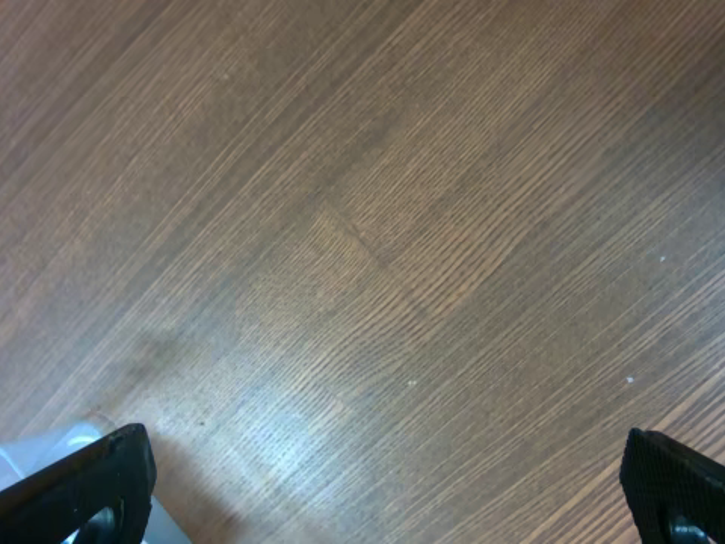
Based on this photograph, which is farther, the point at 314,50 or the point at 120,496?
the point at 314,50

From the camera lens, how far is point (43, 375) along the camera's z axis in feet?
1.159

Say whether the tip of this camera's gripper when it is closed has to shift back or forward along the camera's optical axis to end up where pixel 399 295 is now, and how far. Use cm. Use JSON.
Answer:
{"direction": "forward", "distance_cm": 19.4}

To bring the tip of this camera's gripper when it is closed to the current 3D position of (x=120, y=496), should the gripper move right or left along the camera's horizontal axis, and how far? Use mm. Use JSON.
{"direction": "left", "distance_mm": 48}

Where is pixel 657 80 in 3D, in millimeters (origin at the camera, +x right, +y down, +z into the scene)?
(161, -104, 253)

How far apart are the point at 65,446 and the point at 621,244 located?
0.352m

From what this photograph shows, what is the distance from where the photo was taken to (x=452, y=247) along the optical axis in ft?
0.922

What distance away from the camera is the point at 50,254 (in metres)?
0.352

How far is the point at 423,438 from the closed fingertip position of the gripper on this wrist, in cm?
20.3

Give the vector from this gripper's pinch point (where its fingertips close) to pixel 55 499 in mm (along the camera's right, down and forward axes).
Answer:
(-50, -3, -24)

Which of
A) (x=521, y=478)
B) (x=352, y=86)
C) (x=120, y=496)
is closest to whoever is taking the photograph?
(x=120, y=496)

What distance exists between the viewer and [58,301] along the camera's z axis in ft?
1.149

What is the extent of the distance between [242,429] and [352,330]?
97 millimetres

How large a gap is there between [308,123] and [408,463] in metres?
0.213

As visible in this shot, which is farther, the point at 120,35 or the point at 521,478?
the point at 120,35

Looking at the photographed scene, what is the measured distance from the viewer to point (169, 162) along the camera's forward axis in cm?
32.9

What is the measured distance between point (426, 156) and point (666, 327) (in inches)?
6.42

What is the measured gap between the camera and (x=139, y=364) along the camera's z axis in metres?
0.334

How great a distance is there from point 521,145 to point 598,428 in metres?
0.163

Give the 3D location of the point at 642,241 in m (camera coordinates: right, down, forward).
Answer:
(0.153, -0.017, 0.254)

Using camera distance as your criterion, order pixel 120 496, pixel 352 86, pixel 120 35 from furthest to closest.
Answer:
pixel 120 35 > pixel 352 86 > pixel 120 496

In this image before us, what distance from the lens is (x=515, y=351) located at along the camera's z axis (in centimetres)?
27.2

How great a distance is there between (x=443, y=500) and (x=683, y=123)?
250 millimetres

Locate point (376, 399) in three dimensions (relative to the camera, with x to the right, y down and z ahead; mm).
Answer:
(9, 76, 292)

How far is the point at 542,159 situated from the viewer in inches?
10.55

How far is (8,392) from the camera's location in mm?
361

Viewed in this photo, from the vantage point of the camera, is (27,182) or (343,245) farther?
(27,182)
